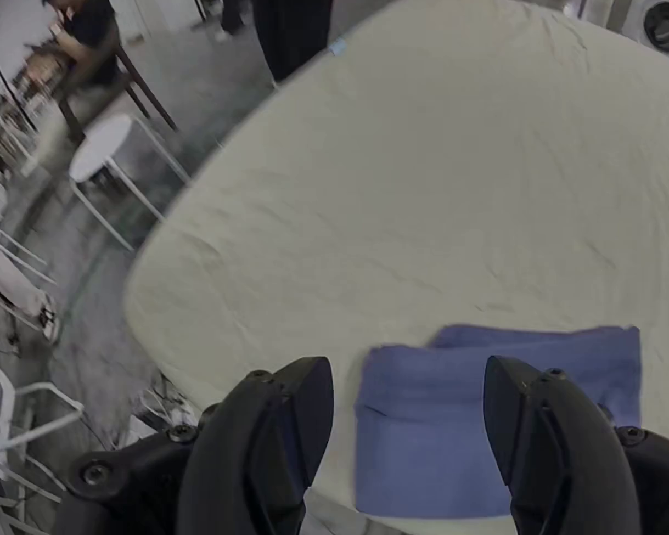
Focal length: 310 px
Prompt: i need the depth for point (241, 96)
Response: 170.8 cm

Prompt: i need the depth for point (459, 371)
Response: 22.6 cm

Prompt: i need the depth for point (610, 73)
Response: 35.6 cm

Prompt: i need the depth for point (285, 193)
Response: 35.8 cm

